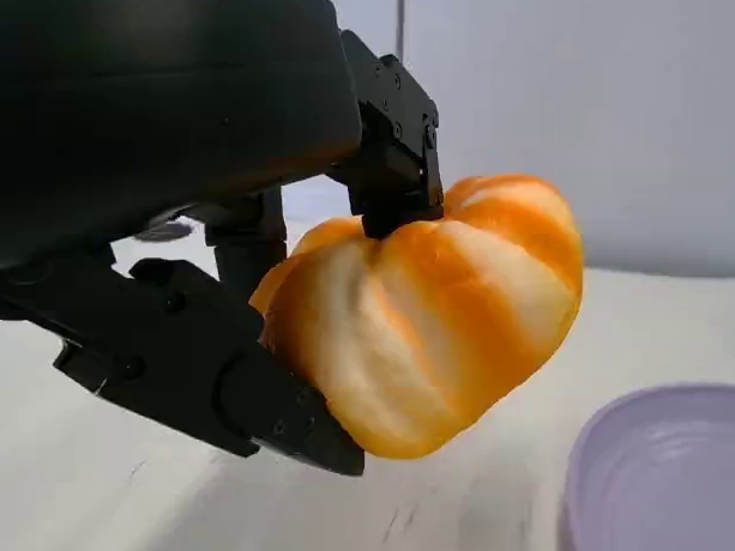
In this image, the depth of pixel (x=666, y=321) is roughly 360 mm.
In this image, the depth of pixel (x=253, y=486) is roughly 216 mm.
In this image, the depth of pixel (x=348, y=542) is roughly 192 mm.
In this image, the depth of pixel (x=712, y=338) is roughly 340 mm.
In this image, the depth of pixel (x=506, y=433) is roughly 251 mm.
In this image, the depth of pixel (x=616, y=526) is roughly 187 mm.
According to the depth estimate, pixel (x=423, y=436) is 112 mm from the camera.
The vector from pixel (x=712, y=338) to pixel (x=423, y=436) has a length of 330 mm.
